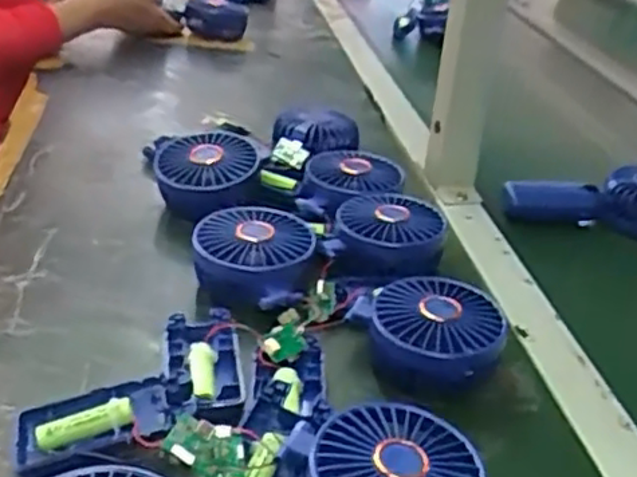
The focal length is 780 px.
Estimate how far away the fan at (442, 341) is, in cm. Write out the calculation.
Edge pixels: (359, 316), (505, 316)
Actual size ≈ 9.7 cm
Size in the image = 505 − 359 = 146 px
Depth = focal length × actual size ÷ size in the image = 780 × 9.7 ÷ 146 = 51.8 cm
